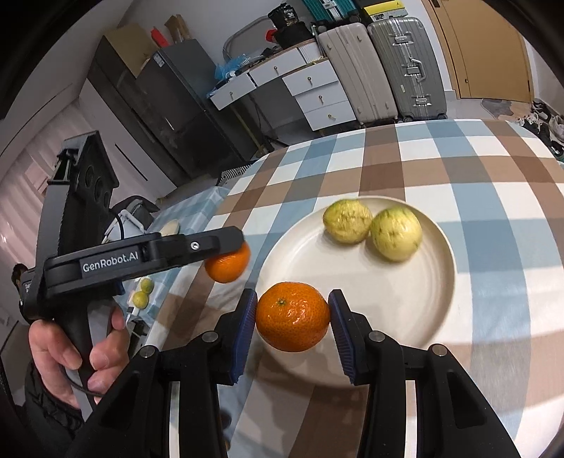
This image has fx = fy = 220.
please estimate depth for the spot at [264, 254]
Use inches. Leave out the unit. 11.8
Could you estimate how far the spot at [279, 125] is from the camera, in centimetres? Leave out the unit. 193.4
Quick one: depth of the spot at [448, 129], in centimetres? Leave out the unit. 27.5
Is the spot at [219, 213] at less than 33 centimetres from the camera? Nope
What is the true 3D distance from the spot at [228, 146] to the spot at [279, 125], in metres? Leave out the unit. 0.570
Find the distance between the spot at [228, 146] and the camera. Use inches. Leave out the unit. 68.6
